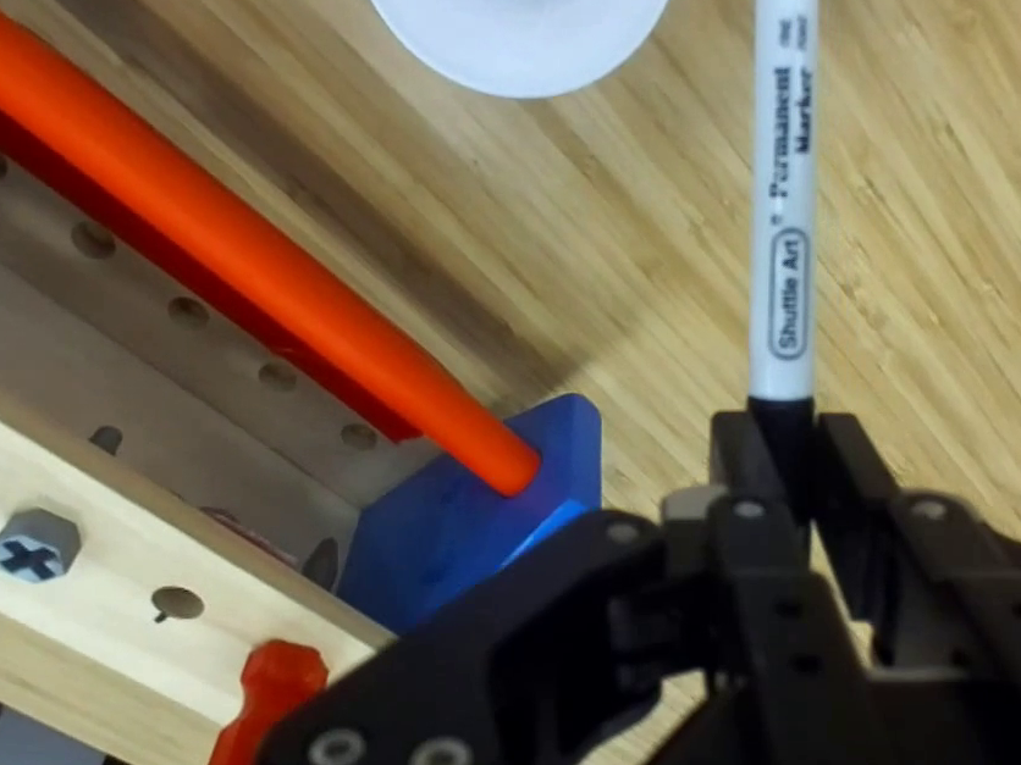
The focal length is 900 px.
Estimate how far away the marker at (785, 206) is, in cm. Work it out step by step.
Physical size ≈ 1.1 cm
Edge pixels: (752, 205), (814, 207)
Size in pixels = √((814 - 752)² + (207 - 205)²) = 62 px
Depth = focal length × physical size / size in pixels = 900 × 1.1 / 62 = 16.0 cm
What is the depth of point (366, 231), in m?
0.33
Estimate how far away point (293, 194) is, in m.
0.32
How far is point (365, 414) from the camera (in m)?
0.36
